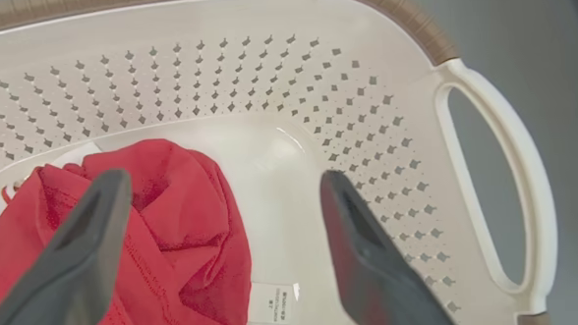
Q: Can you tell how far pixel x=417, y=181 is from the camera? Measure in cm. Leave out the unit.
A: 27.6
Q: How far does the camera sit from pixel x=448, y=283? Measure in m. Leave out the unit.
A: 0.260
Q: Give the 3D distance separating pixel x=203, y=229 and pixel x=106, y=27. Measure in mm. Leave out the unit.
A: 117
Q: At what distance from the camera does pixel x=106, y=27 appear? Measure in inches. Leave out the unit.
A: 9.3
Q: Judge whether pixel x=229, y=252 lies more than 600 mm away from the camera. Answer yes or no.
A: No
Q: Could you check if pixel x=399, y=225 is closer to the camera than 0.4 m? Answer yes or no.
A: Yes
